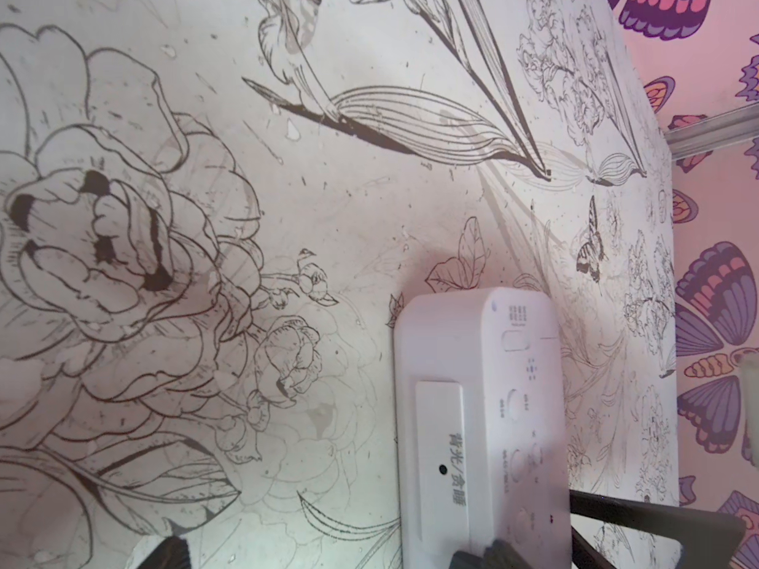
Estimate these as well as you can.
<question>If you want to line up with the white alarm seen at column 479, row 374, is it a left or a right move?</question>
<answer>right</answer>
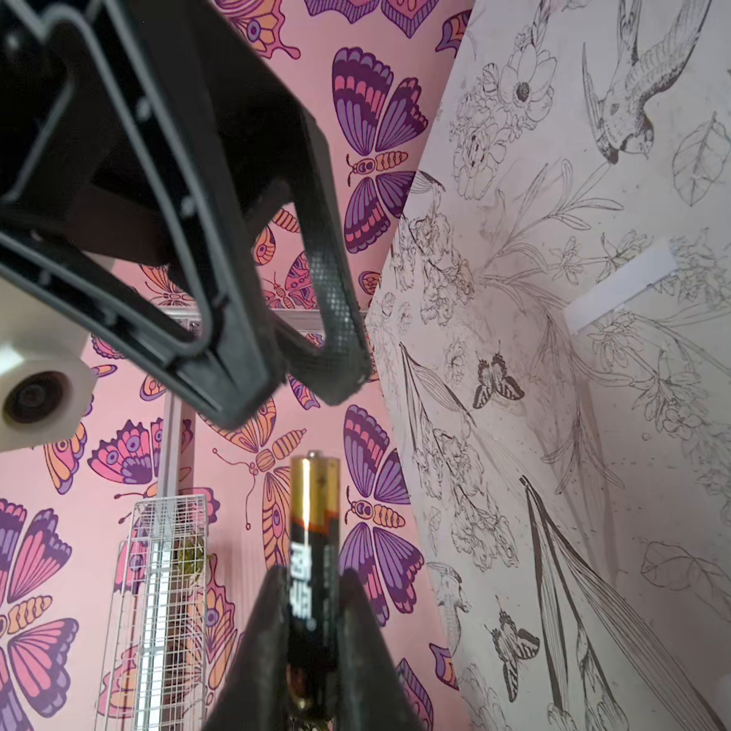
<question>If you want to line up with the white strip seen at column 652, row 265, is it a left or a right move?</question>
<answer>right</answer>
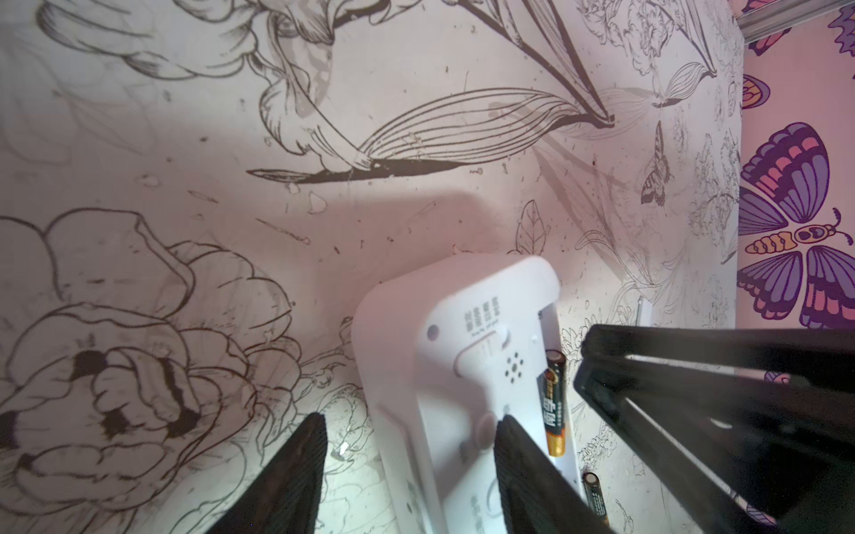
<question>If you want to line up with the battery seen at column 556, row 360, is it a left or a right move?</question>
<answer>right</answer>
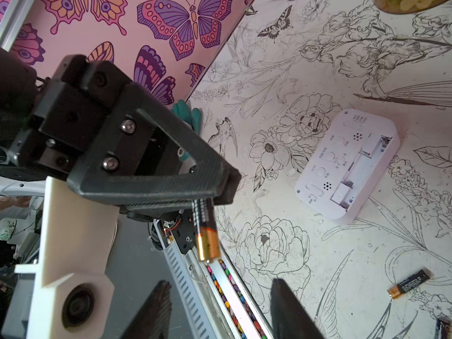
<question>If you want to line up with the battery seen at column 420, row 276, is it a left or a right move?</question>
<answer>right</answer>
